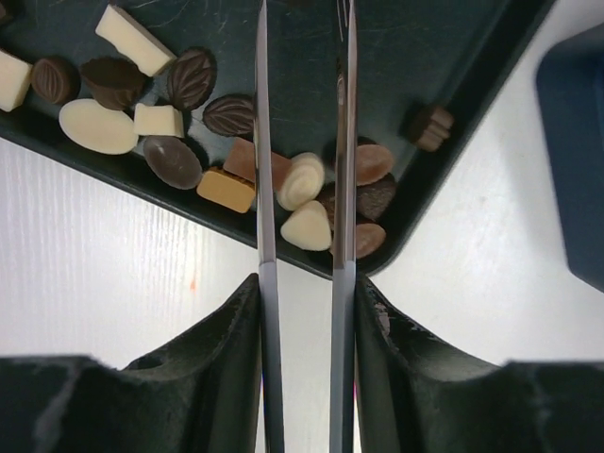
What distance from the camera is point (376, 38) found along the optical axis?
0.782ft

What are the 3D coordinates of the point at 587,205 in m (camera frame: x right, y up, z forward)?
(0.186, 0.014, 0.258)

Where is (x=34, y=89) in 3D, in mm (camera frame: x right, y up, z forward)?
(-140, 72, 215)

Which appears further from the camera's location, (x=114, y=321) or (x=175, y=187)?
(x=114, y=321)

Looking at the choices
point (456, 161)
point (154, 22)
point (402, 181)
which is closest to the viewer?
point (154, 22)

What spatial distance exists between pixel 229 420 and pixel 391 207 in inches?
8.23

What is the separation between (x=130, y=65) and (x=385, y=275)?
0.684ft

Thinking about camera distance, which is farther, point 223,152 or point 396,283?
point 396,283

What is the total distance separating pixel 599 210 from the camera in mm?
248

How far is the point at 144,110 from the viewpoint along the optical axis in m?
0.21

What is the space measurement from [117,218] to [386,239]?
0.562ft

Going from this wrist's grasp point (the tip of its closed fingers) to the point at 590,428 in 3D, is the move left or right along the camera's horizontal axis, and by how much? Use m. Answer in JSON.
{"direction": "right", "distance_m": 0.019}

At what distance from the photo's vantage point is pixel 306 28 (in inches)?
9.15

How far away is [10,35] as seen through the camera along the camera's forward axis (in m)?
0.22

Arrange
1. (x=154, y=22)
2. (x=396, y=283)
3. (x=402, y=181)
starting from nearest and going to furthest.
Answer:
(x=154, y=22) < (x=402, y=181) < (x=396, y=283)

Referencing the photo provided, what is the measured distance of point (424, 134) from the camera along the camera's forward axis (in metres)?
0.24

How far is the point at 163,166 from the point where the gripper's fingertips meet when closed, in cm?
12.7

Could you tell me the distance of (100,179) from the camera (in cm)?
22.4

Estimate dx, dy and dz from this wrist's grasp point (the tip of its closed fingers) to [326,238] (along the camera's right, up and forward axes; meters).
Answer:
(0.012, 0.012, 0.103)

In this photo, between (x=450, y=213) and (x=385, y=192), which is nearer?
(x=385, y=192)

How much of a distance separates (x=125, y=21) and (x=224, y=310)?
0.17 m

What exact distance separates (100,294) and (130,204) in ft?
0.22

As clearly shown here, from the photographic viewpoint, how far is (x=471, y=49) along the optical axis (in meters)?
0.25

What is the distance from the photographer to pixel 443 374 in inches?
2.38

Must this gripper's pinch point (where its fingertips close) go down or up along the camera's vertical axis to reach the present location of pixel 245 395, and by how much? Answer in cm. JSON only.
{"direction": "down", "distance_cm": 2.2}

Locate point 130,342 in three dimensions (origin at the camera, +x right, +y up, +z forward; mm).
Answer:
(-120, -81, 288)

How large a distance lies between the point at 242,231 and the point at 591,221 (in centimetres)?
22.7
